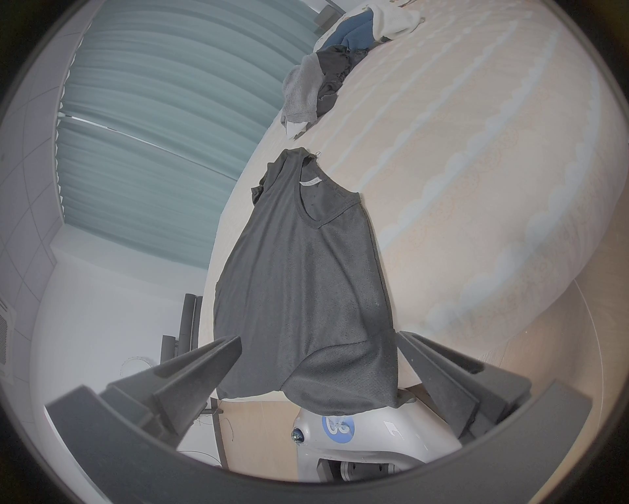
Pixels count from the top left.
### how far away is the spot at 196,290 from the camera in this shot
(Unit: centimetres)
219.0 centimetres.

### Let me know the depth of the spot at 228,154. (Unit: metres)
1.394 metres.

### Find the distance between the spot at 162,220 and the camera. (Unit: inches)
65.4 inches.

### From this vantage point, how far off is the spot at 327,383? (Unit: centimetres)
13.1 centimetres.

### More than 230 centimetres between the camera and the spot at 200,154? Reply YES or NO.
NO.

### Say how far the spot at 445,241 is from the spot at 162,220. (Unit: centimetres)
254.4 centimetres.

